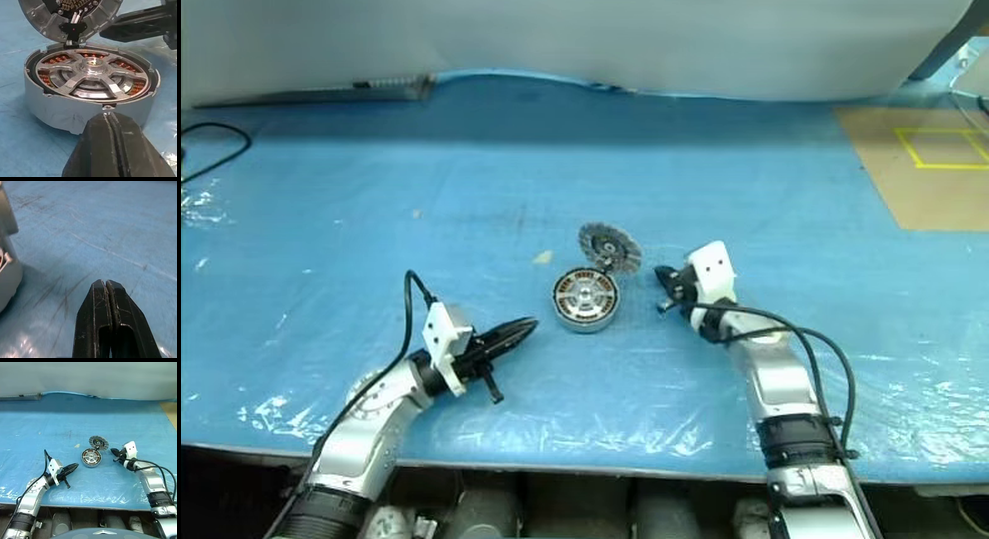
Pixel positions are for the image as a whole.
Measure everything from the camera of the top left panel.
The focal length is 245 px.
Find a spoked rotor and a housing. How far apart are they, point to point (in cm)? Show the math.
Spoked rotor: pixel (91, 76), depth ~ 15.9 cm
Housing: pixel (46, 105), depth ~ 14.4 cm
Offset in the image plane ~ 3.3 cm
Depth offset = 15.9 - 14.4 = 1.5 cm
Distance = sqrt(offset in the image plane**2 + depth offset**2) = sqrt(3.3**2 + 1.5**2) = 3.6 cm
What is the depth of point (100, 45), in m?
0.20
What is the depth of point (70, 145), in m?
0.15
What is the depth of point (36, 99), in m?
0.15
